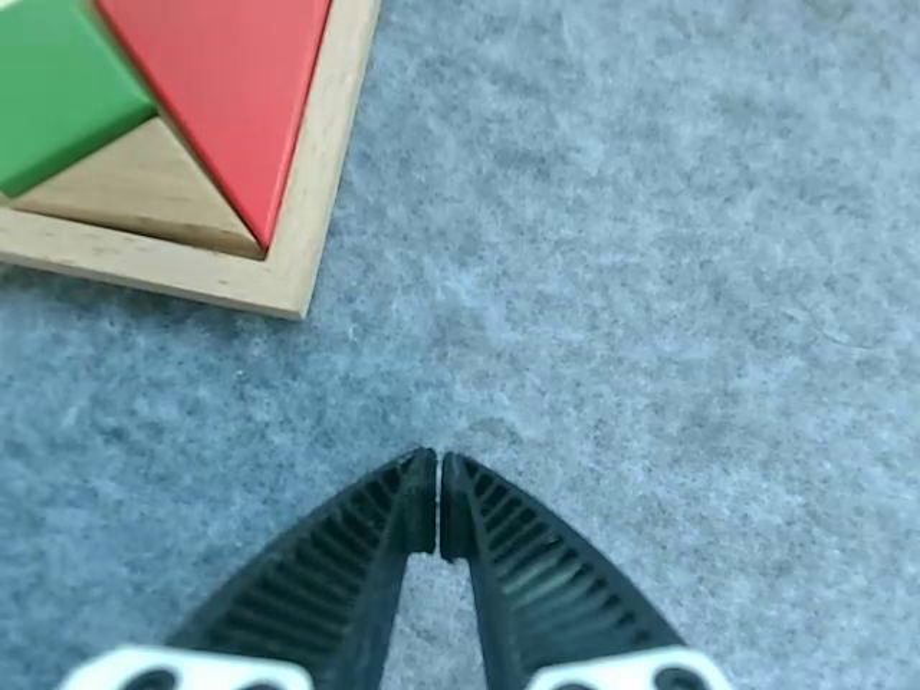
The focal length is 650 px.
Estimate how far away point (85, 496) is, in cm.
12.9
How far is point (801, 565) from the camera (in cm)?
14.8
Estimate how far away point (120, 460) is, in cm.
13.1
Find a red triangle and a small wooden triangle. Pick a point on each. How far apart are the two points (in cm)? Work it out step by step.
Red triangle: at (227, 63), depth ≈ 14.0 cm
Small wooden triangle: at (141, 186), depth ≈ 13.4 cm
Gap in the image plane ≈ 3.2 cm
Depth gap = 14.0 - 13.4 = 0.6 cm
Distance = sqrt(gap in the image plane^2 + depth gap^2) = sqrt(3.2^2 + 0.6^2) = 3.3 cm
